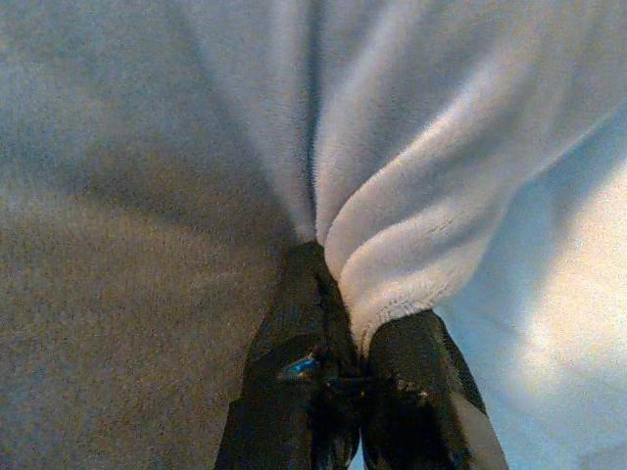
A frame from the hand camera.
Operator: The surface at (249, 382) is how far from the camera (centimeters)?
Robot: Roughly 6.4 cm.
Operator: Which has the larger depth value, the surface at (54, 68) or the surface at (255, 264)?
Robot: That's the surface at (255, 264).
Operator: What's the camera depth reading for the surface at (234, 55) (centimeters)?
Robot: Estimated at 7.6 cm.
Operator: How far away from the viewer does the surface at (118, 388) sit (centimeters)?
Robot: It's 7.2 cm away.
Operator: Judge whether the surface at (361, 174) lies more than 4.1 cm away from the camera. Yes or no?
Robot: yes
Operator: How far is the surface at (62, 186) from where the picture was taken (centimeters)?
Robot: It's roughly 7.2 cm from the lens.
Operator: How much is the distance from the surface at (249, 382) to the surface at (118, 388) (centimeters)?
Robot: Around 2.7 cm.
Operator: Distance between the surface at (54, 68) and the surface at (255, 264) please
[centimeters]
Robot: They're about 5.4 cm apart.
